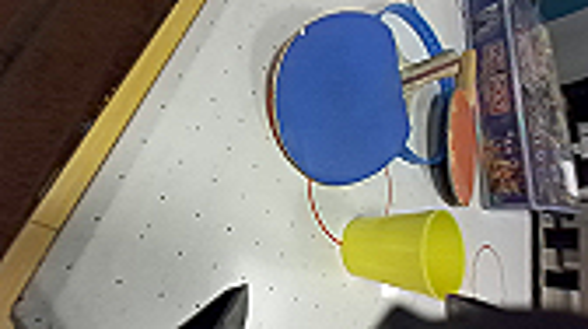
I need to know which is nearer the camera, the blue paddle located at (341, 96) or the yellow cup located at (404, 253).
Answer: the yellow cup
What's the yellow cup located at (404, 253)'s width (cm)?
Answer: around 5.4 cm
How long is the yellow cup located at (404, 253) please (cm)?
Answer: around 10.7 cm
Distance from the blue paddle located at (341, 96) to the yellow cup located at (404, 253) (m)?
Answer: around 0.145 m
